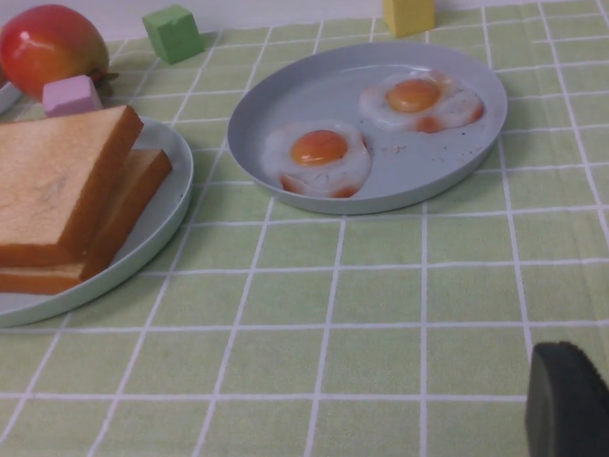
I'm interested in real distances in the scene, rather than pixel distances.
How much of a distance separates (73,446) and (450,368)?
17.6 centimetres

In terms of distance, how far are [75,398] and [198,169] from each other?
0.181m

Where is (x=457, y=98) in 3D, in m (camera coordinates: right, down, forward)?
(0.107, -0.091, 0.415)

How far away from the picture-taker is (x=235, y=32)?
1.923 ft

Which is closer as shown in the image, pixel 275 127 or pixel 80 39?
pixel 275 127

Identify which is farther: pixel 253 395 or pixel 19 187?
pixel 19 187

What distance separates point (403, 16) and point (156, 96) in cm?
21.9

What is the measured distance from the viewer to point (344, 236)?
13.74 inches

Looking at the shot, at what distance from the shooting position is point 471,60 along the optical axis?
0.429 meters

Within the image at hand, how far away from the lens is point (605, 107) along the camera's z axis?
0.391m

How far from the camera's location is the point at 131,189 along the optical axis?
38.8 centimetres

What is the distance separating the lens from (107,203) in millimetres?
379

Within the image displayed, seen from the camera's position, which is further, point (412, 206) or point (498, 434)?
point (412, 206)

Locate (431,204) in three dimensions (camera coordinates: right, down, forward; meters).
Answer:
(0.076, -0.015, 0.354)

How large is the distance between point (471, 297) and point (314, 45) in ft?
1.044

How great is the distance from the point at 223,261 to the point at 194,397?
0.291ft

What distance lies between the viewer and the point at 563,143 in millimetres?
372

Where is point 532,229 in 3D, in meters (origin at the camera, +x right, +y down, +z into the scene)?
(0.126, 0.000, 0.323)

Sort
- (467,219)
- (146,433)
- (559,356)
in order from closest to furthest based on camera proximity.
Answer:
1. (559,356)
2. (146,433)
3. (467,219)

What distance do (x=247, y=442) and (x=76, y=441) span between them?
81 millimetres

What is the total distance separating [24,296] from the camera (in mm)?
359

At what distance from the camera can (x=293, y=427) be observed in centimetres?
26.5

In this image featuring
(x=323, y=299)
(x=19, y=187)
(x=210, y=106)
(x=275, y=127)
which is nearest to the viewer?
(x=323, y=299)
